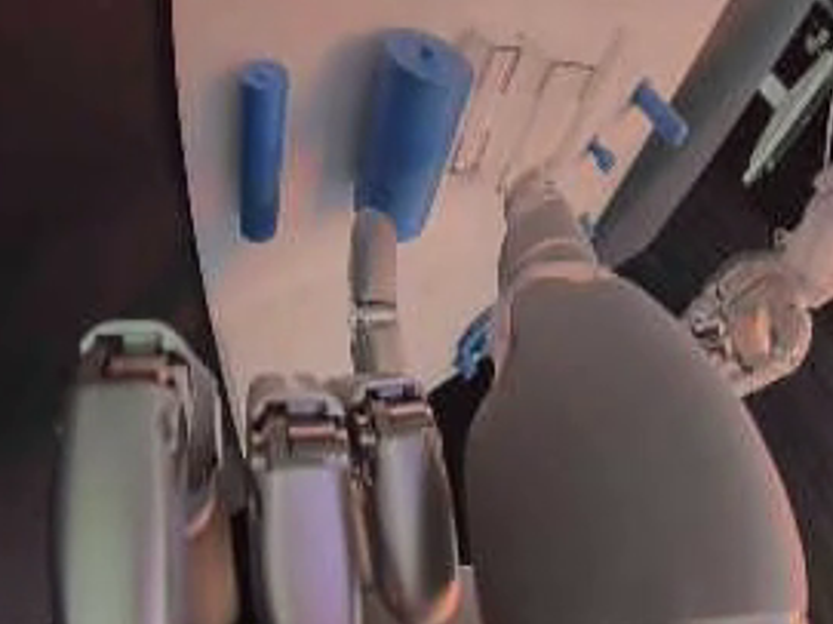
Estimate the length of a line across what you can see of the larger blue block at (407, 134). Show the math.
Real span ≈ 3.0 cm
Edges: (368, 127), (453, 143)
Apparent span = √((453 - 368)² + (143 - 127)²) = 86 px
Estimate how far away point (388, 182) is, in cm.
14.3
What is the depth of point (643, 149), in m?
0.383
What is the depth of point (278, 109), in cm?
10.7
